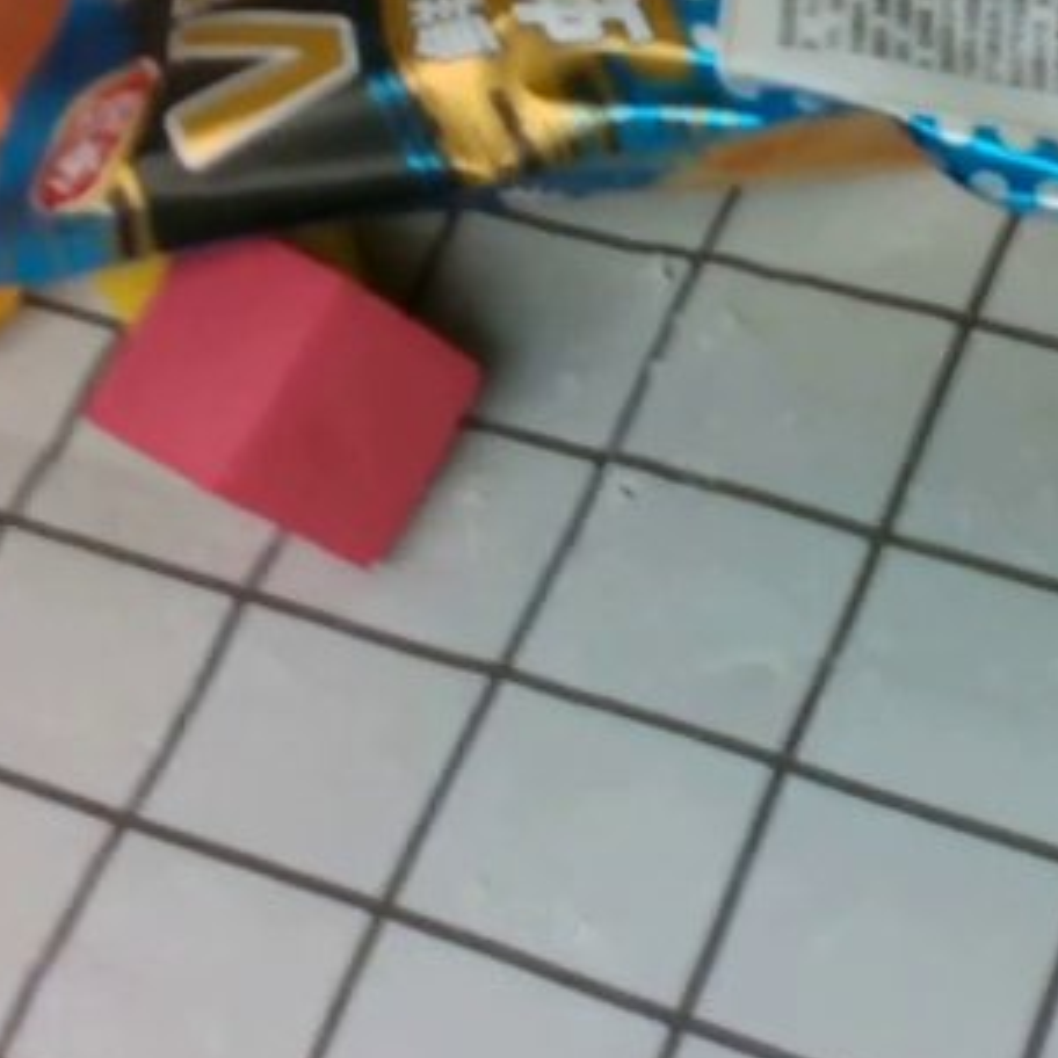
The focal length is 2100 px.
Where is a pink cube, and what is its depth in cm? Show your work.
Pixel: (301, 398)
Endpoints: (149, 309), (433, 471)
Size in pixels = √((433 - 149)² + (471 - 309)²) = 327 px
True size ≈ 4.7 cm
Depth = focal length · true size / size in pixels = 2100 · 4.7 / 327 = 30.2 cm
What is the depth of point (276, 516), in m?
0.304
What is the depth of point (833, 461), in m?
0.323
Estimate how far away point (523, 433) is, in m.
0.335
